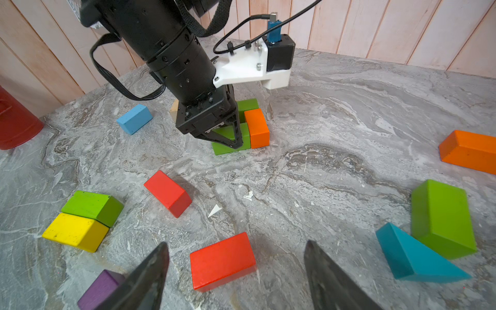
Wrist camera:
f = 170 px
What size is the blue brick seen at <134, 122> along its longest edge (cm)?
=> I'd guess 6.1 cm.
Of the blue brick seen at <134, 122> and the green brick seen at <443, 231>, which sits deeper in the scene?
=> The farther one is the blue brick.
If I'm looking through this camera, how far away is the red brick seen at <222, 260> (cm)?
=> The depth is 16.4 cm.
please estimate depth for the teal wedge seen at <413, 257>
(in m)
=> Roughly 0.145 m.
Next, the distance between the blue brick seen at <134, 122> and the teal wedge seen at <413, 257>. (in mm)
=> It's about 432 mm.
